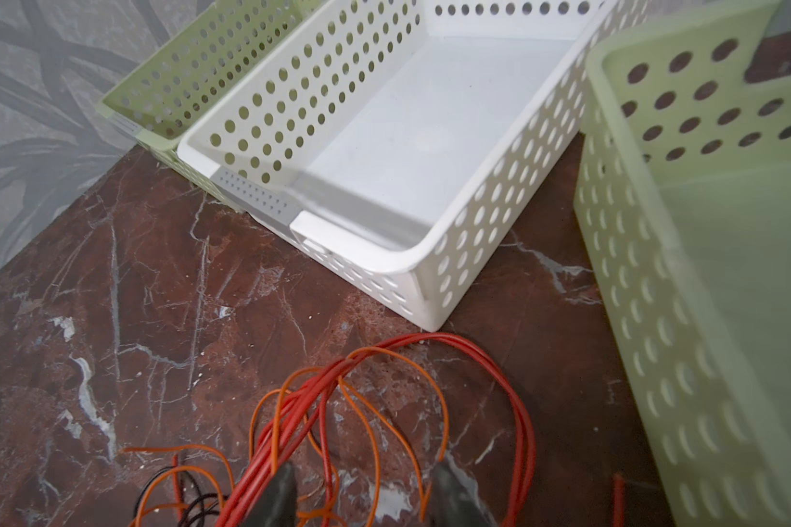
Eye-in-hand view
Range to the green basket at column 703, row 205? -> 17.1 cm.
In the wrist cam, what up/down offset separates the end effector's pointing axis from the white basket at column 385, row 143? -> 6.8 cm up.
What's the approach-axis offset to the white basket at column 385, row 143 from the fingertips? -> 24.1 cm.
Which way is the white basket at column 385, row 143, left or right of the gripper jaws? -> Right.
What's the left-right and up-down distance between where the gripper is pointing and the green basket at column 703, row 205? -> 18.4 cm to the right, 4.8 cm up.
